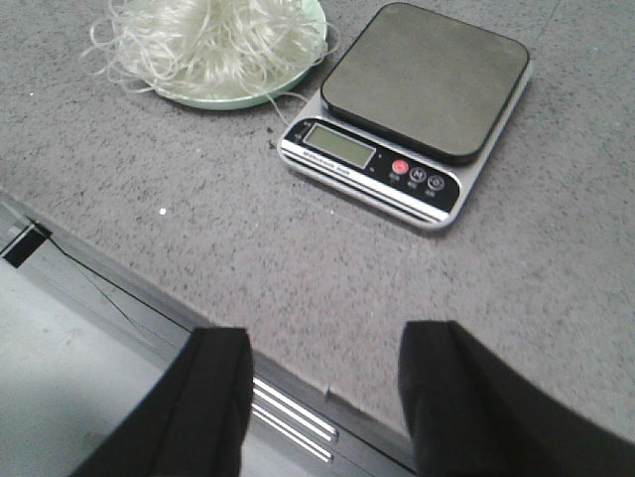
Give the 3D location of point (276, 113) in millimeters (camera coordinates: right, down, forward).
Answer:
(-33, -99, 427)

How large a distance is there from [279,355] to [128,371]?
3.170ft

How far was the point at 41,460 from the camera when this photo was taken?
3.485 ft

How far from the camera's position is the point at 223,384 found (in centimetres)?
8.9

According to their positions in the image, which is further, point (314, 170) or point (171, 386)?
point (314, 170)

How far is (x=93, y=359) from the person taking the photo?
1.171 m

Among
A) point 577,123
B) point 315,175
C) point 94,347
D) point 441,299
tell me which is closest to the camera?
point 441,299

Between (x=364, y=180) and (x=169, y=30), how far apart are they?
0.198 meters

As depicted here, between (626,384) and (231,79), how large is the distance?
0.355 metres

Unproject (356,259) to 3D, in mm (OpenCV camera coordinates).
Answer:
(31, 24, 354)

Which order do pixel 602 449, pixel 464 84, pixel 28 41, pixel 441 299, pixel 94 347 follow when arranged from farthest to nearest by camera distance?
pixel 94 347 → pixel 28 41 → pixel 464 84 → pixel 441 299 → pixel 602 449

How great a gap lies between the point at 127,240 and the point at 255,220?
9.5 cm

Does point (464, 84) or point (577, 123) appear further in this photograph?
point (577, 123)

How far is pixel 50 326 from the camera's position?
3.980 feet

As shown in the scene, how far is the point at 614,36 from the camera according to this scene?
1.554ft

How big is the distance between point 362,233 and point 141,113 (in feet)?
0.727

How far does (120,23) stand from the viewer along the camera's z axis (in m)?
0.441

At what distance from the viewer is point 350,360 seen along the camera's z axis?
1.042ft

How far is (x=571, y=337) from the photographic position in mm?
325

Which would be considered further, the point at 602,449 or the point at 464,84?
the point at 464,84

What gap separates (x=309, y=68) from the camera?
424 mm

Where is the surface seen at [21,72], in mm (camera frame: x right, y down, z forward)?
(-269, -142, 452)

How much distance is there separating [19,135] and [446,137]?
1.149 feet
